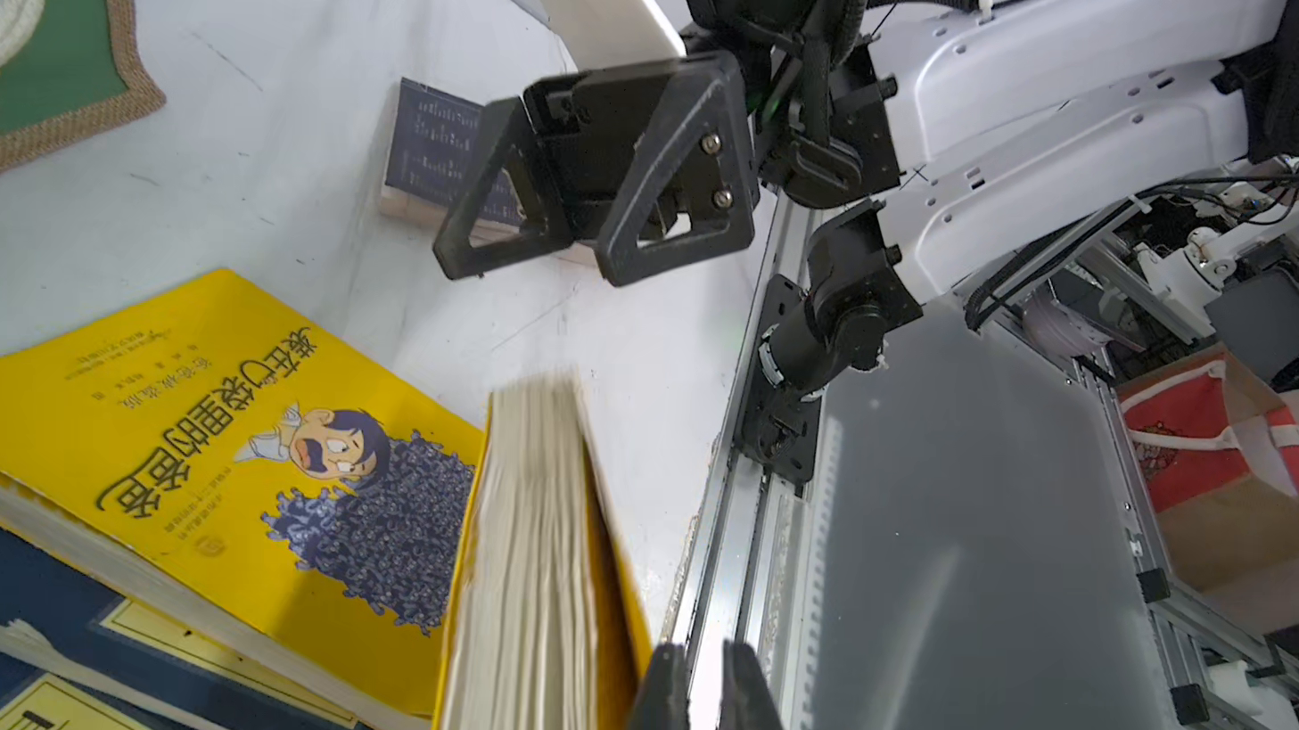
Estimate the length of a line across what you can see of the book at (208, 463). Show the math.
Real size ~ 13.9 cm
Edges: (134, 599), (293, 310)
Apparent size = sqrt((293 - 134)**2 + (599 - 310)**2) = 330 px
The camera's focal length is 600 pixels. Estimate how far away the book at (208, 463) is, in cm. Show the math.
Distance from the camera = focal length * real size / apparent size = 600 * 13.9 / 330 = 25.3 cm
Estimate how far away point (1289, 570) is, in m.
0.78
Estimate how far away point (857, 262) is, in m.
0.41
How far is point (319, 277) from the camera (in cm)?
35.2
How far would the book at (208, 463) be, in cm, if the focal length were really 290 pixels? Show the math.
Distance from the camera = focal length * real size / apparent size = 290 * 13.9 / 330 = 12.2 cm
